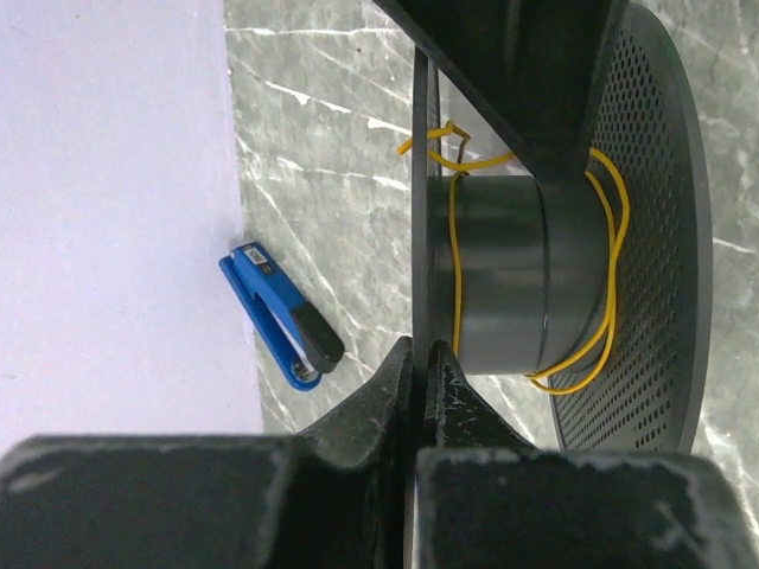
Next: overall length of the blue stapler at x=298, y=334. 146 mm.
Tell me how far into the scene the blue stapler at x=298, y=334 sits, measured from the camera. 470 mm.
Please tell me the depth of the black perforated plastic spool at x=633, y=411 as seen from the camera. 152 mm.
